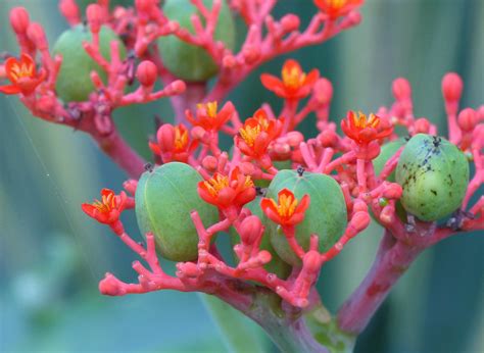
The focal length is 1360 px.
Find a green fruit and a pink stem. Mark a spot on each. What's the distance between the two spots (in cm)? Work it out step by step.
Green fruit: at (173, 209), depth ~ 21.6 cm
Pink stem: at (377, 283), depth ~ 23.9 cm
Offset across the image ~ 3.7 cm
Depth offset = 23.9 - 21.6 = 2.3 cm
Straight-line distance = sqrt(offset across the image**2 + depth offset**2) = sqrt(3.7**2 + 2.3**2) = 4.4 cm
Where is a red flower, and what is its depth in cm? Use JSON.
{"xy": [228, 190], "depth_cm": 20.9}
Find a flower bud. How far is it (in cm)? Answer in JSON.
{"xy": [452, 87], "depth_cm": 25.6}
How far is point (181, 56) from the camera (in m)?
0.27
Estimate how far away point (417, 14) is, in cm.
32.3
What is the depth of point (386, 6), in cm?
32.4
